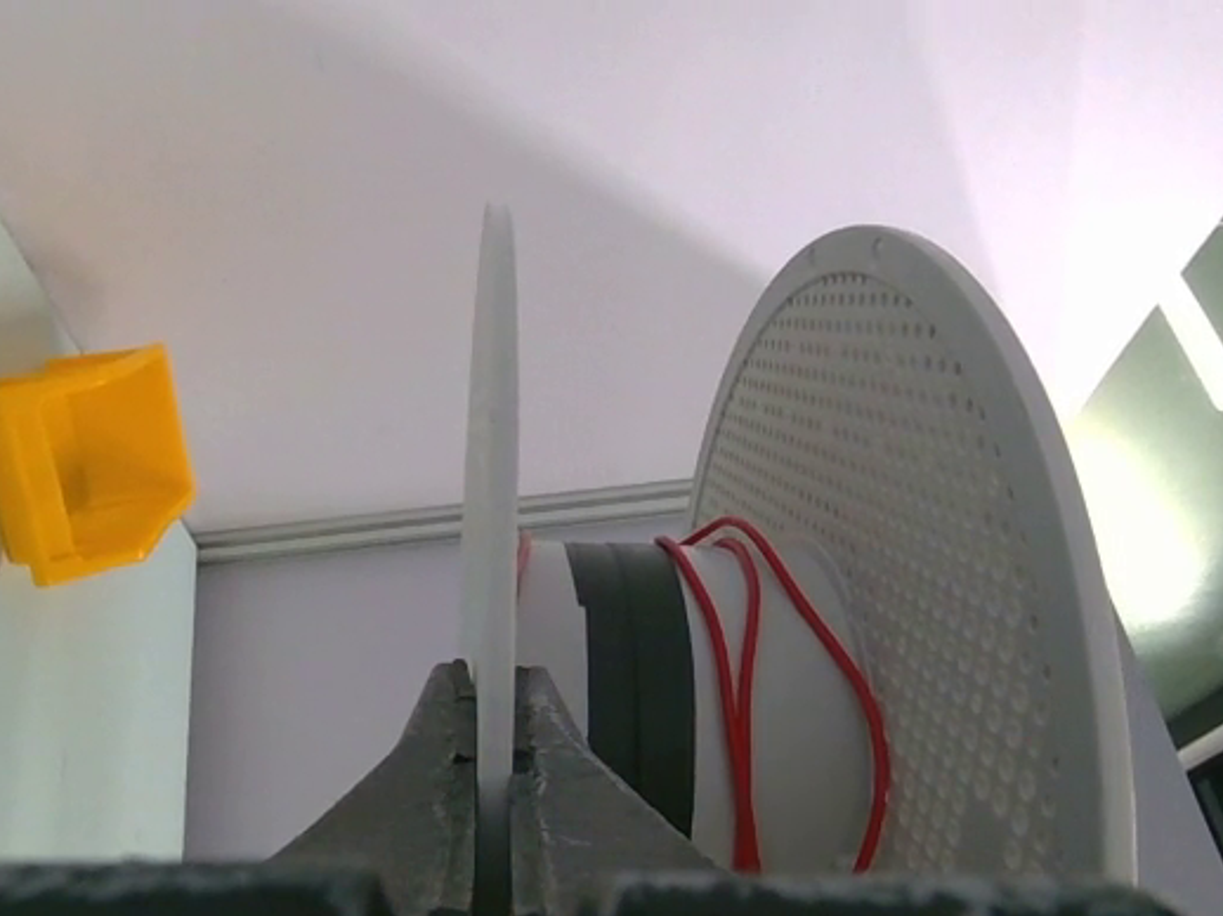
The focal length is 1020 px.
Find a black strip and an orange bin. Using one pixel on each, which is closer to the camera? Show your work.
Black strip: pixel (666, 709), depth ≈ 17.0 cm
Orange bin: pixel (74, 423), depth ≈ 72.1 cm
Depths: 17.0 < 72.1
Closer: black strip
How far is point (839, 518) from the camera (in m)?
0.18
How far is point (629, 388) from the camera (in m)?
0.93
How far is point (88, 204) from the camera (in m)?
0.69
